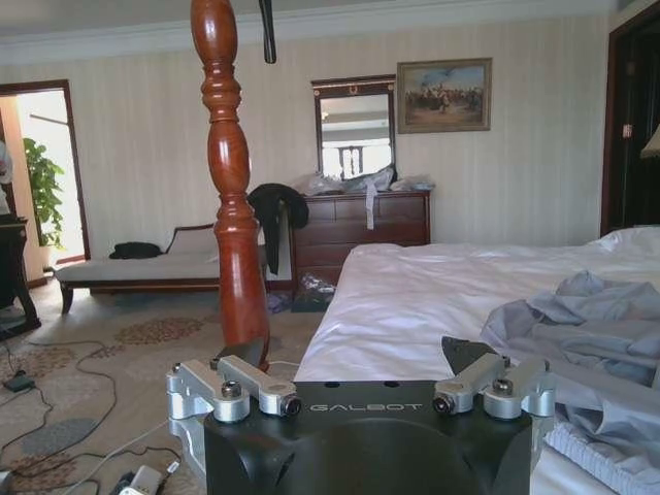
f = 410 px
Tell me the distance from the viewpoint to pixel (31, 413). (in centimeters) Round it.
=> 177
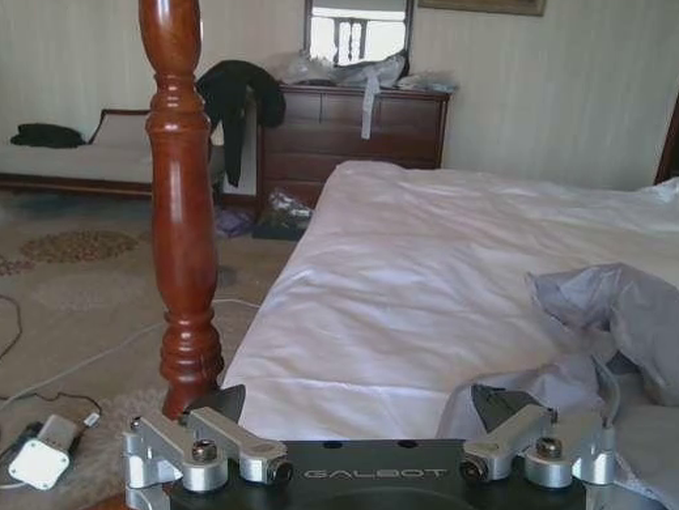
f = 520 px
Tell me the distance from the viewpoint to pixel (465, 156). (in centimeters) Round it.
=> 372
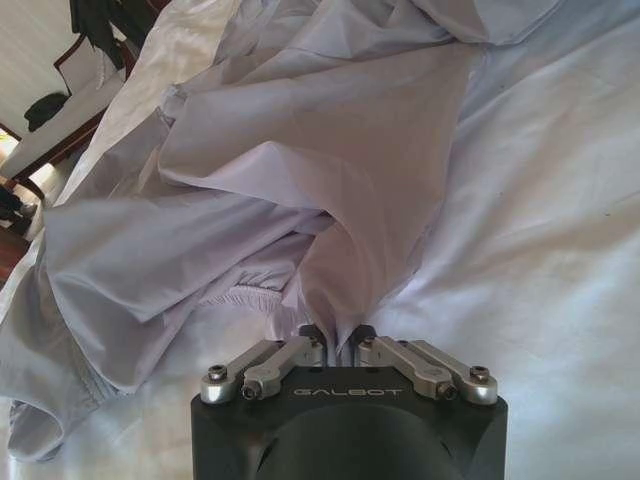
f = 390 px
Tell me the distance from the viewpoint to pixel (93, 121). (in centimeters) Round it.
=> 304
